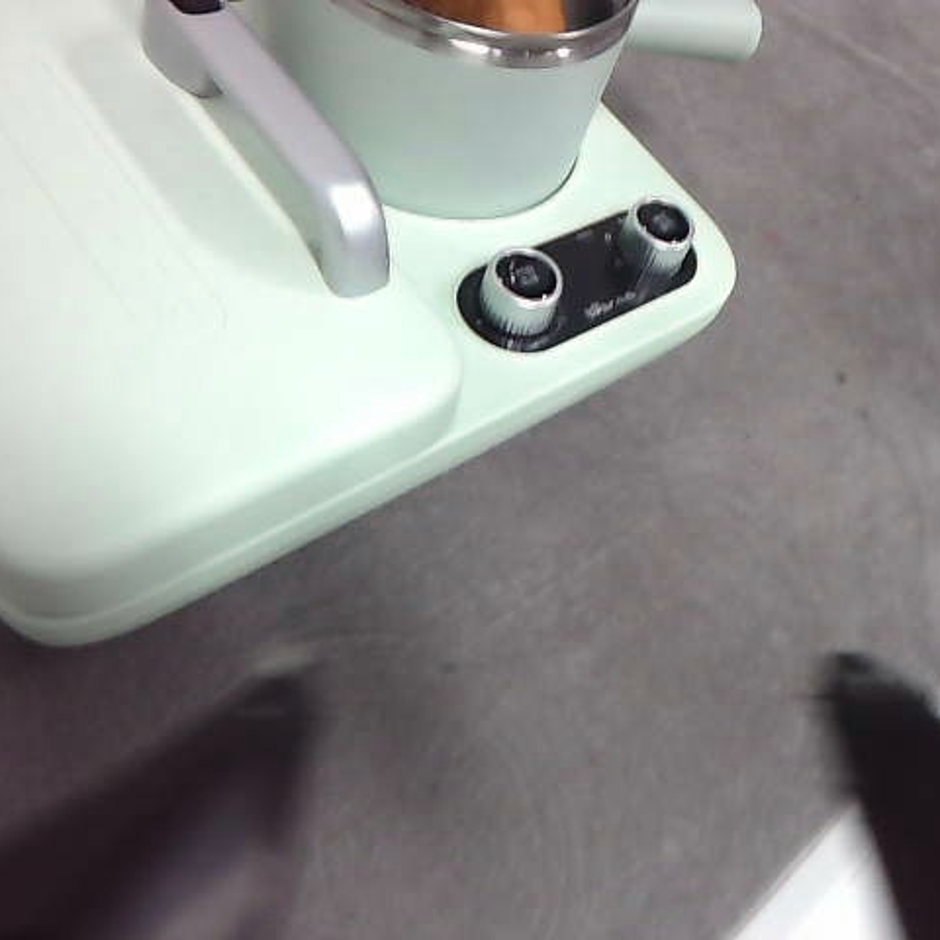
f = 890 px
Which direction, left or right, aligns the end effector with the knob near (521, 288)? left
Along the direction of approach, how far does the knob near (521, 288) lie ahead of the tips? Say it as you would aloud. eleven inches
